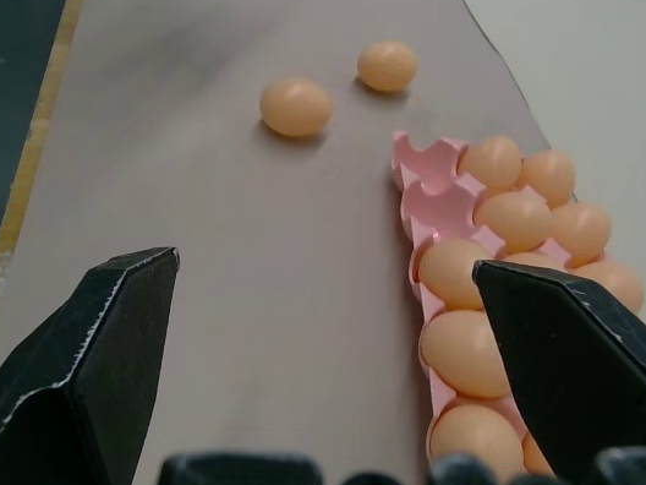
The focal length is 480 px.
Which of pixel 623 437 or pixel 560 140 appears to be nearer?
pixel 623 437

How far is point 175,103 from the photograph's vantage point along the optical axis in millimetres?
321

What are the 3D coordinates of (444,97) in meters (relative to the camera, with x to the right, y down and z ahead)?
(0.105, -0.125, 0.419)

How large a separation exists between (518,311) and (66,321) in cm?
7.5

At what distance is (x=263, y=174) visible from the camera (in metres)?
0.308

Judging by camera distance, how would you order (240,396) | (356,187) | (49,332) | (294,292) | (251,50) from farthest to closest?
(251,50)
(356,187)
(294,292)
(240,396)
(49,332)

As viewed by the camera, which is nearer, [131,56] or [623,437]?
[623,437]

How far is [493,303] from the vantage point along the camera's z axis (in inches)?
3.89

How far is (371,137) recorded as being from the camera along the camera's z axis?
361 mm

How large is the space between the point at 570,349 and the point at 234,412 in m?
0.175

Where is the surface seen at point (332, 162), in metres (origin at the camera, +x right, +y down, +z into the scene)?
(0.006, -0.055, 0.334)

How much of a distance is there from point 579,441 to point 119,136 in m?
0.289

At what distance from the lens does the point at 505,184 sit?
323mm

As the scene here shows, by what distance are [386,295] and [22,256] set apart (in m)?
0.194

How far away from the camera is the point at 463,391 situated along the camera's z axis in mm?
227

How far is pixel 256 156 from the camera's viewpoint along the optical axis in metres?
0.315

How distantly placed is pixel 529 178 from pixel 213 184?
21.1 cm

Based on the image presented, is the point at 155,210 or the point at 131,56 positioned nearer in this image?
the point at 155,210

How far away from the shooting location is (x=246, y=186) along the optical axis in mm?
298

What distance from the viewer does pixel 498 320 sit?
97mm

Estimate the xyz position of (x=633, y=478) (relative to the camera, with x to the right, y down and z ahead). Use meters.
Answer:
(0.032, 0.024, 0.051)

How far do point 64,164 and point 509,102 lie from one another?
1.217 feet

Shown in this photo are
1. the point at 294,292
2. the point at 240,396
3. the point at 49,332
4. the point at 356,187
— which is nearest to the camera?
the point at 49,332
